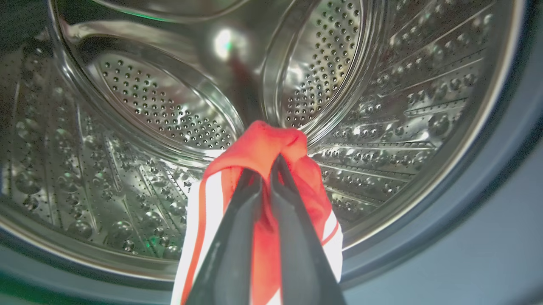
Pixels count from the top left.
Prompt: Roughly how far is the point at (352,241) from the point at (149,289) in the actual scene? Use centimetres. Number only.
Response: 18.6

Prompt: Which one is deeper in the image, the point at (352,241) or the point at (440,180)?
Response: point at (352,241)

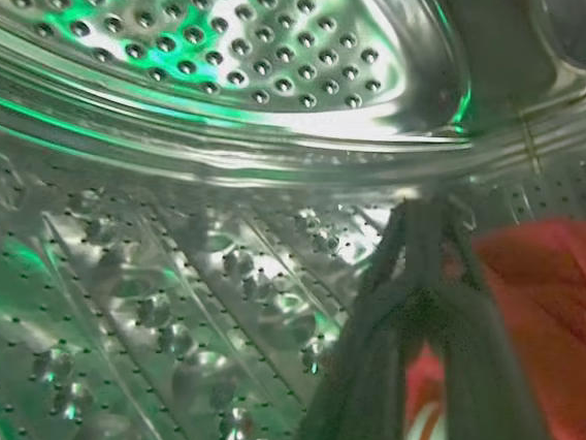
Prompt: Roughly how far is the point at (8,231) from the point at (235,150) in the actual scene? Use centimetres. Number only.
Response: 10.9

